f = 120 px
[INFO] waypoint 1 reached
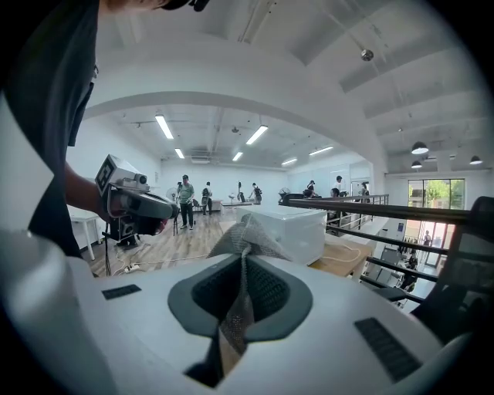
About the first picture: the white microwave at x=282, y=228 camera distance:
1.3 feet
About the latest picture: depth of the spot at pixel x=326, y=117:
5.1 feet
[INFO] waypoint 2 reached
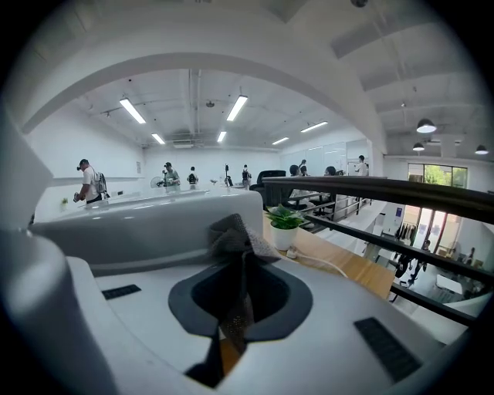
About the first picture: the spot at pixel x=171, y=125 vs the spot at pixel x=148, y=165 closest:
the spot at pixel x=171, y=125
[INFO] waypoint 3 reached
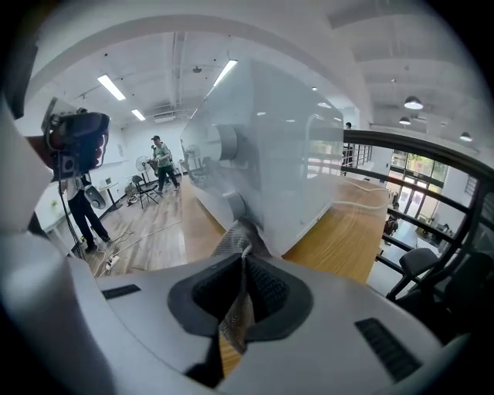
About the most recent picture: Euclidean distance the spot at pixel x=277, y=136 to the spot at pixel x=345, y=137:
2.6 feet
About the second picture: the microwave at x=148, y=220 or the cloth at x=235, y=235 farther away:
the cloth
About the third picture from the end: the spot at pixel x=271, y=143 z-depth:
15.8 feet
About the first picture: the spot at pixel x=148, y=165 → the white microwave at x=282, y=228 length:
18.5 feet
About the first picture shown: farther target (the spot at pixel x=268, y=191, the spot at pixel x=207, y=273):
the spot at pixel x=268, y=191
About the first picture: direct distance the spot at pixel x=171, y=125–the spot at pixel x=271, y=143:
13.0 feet
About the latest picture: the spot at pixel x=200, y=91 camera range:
10.7 feet
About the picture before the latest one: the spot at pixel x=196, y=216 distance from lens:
0.3 feet
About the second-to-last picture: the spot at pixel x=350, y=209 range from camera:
6.8 feet
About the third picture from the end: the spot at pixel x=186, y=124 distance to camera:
10.5 feet
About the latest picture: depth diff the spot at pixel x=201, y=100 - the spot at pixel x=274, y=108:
12.1 feet
